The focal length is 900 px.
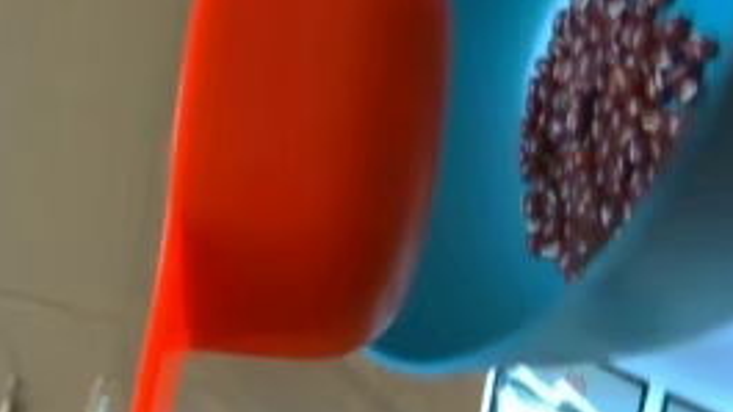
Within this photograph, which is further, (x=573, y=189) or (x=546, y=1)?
(x=546, y=1)

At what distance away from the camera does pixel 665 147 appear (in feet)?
0.771

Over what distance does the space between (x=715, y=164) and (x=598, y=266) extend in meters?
0.022

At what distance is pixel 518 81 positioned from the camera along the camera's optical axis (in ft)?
0.967

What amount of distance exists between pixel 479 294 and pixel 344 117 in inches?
6.35

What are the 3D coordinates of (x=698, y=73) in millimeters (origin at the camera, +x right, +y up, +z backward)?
(75, 30, -235)

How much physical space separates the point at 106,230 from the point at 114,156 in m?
0.088

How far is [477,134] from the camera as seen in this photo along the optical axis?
0.961 feet

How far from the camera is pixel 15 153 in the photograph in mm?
939

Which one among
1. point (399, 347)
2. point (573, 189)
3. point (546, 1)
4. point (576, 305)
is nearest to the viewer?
point (576, 305)

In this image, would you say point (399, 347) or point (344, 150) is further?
point (399, 347)

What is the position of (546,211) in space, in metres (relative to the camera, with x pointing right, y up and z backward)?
(0.048, -0.002, -0.270)

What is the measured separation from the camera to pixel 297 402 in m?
0.507

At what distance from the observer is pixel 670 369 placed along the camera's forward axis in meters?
0.248

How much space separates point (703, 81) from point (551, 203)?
2.04 inches

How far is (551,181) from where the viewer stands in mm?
271

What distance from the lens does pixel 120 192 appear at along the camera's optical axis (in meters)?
0.995

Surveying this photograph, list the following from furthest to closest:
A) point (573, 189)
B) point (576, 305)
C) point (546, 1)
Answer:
point (546, 1), point (573, 189), point (576, 305)

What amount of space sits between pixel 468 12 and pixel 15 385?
34.78 inches

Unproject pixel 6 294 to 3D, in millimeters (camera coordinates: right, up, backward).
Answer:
(-410, -99, -975)

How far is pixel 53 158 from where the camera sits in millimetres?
956
